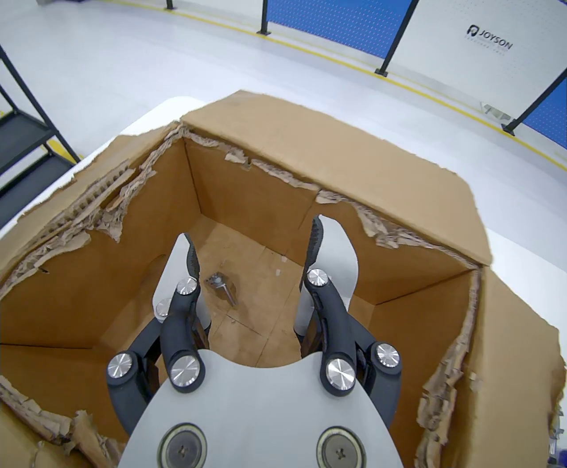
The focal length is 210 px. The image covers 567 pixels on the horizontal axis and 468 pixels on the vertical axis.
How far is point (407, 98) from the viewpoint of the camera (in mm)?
1938

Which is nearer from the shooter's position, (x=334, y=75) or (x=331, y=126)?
(x=331, y=126)

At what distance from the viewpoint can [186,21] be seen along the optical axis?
2278 millimetres

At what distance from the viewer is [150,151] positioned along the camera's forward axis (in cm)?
19.8

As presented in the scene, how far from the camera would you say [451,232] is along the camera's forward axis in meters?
0.177

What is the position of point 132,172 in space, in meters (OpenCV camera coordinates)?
(-0.121, -0.054, 0.187)

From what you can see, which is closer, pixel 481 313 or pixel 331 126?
pixel 481 313

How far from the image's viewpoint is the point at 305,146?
0.209 m

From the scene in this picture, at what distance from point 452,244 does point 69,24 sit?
3917mm

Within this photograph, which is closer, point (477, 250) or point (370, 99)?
point (477, 250)

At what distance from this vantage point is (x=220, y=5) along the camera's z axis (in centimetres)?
227.8

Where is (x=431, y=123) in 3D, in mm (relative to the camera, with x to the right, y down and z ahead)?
(1445, -989, 1778)

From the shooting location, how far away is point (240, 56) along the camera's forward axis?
198.8cm

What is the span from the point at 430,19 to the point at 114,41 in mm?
2998

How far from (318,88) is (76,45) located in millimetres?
2366

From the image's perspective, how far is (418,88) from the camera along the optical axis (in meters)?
2.050

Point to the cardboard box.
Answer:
[249,195]

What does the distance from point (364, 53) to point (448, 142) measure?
1307 mm
